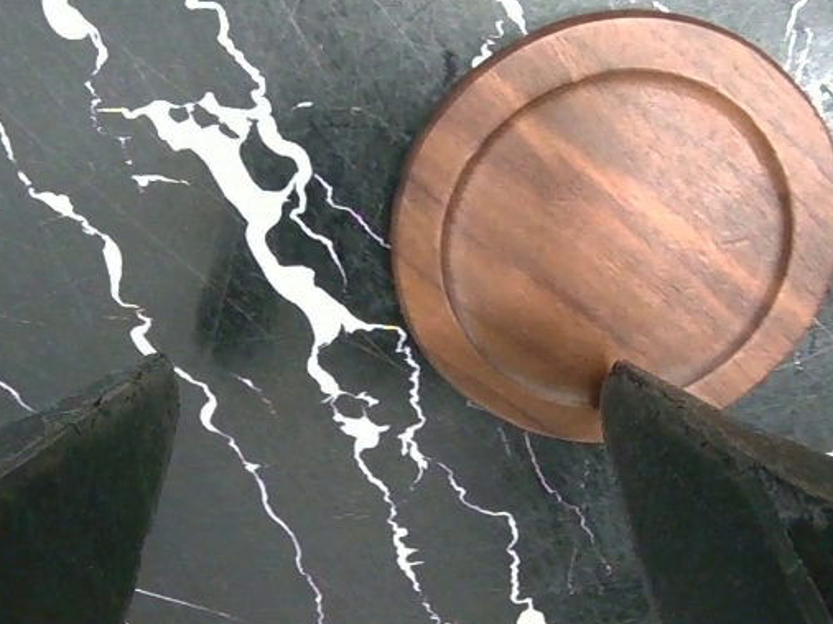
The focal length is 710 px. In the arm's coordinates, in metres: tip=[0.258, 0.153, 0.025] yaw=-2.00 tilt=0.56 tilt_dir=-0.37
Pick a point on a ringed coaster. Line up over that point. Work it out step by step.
Ringed coaster: pixel (618, 208)
Spot straight below the gripper: (389, 349)
Error right in the image ≈ 0.046 m
Error up in the image ≈ 0.034 m
Image right, in the arm's axes = (cos(yaw), sin(yaw)) = (cos(-2.00), sin(-2.00)) = (-0.416, -0.909)
Image up, in the arm's axes = (-sin(yaw), cos(yaw)) = (0.909, -0.416)
Move = error right × image right + error up × image up = 0.046 × (-0.416, -0.909) + 0.034 × (0.909, -0.416) = (0.012, -0.056) m
Goal = tip + move = (0.258, 0.153) + (0.012, -0.056) = (0.270, 0.097) m
Length of the move = √(0.012² + (-0.056)²) = 0.057 m
Already lined up (within 0.02 m)? 0.057 ≥ 0.02, so no
